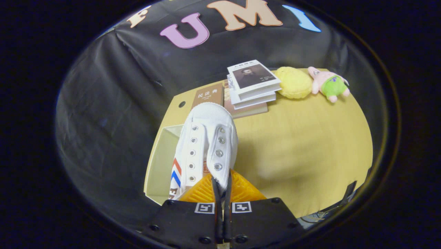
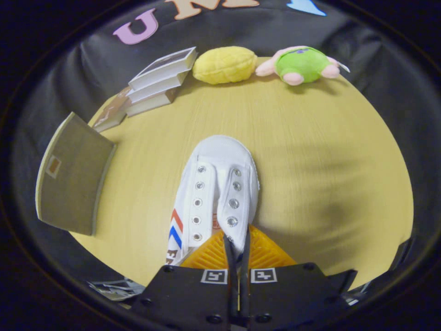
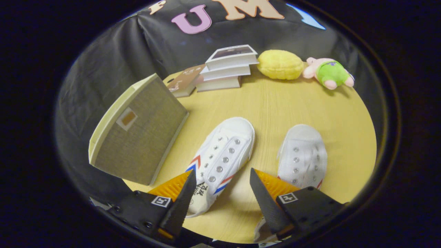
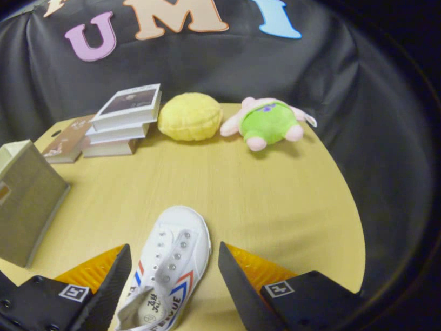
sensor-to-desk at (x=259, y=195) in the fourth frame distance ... 31.8 cm.
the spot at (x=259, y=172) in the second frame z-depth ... 21.0 cm.
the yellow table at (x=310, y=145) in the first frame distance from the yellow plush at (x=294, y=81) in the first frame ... 26.1 cm.
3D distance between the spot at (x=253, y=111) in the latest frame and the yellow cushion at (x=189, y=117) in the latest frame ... 14.4 cm.
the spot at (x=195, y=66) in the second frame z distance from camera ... 29.1 cm.
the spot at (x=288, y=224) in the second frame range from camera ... 16.7 cm.
